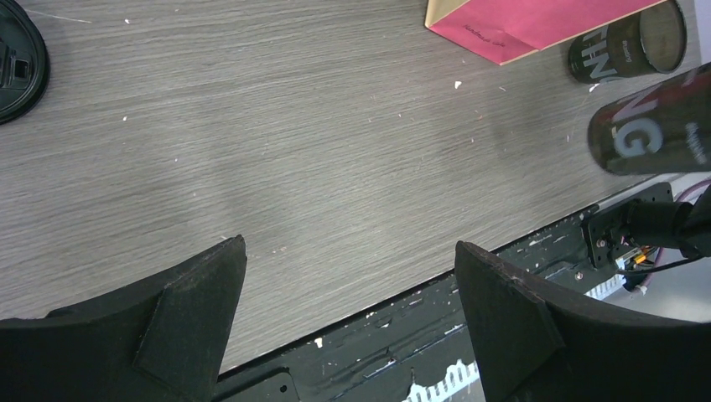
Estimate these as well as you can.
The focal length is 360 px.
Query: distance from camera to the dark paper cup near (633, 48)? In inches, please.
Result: 14.9
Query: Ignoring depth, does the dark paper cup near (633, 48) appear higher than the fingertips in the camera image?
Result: yes
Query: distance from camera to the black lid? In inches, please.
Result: 9.2
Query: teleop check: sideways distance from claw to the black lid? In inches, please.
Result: left: 8.4
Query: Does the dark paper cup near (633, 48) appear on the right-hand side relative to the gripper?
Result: yes
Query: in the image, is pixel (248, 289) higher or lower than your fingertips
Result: lower
